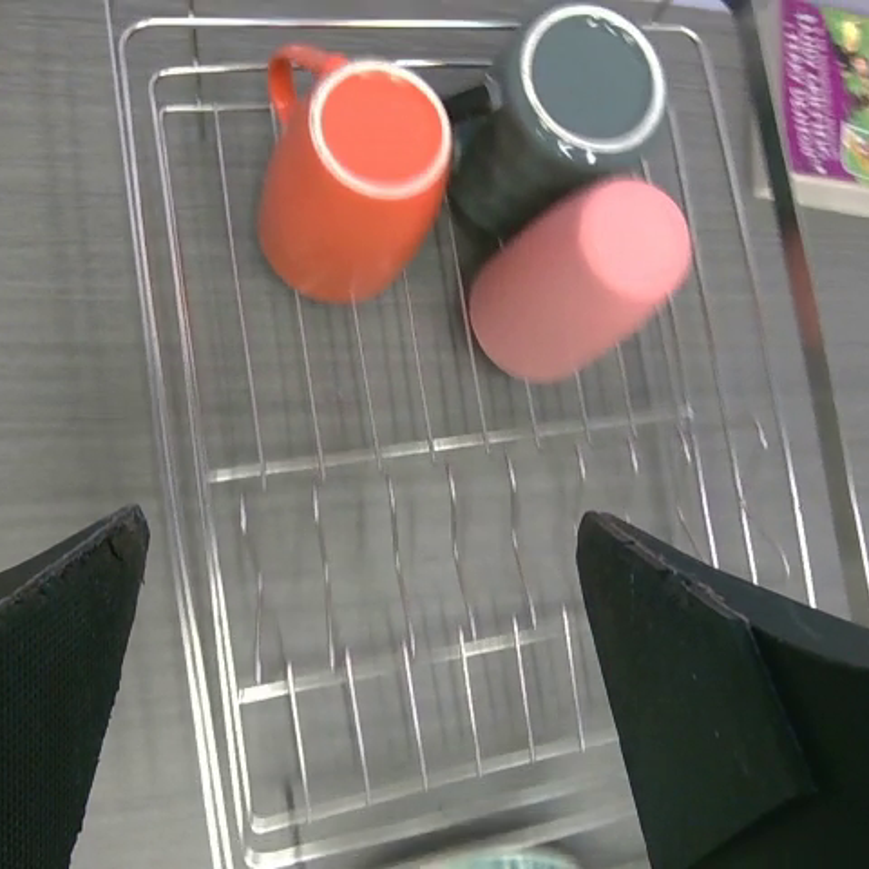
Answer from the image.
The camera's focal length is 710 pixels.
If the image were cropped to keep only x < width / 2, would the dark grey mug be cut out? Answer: yes
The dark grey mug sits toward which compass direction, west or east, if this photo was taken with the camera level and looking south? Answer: west
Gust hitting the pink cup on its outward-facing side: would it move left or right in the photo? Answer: left
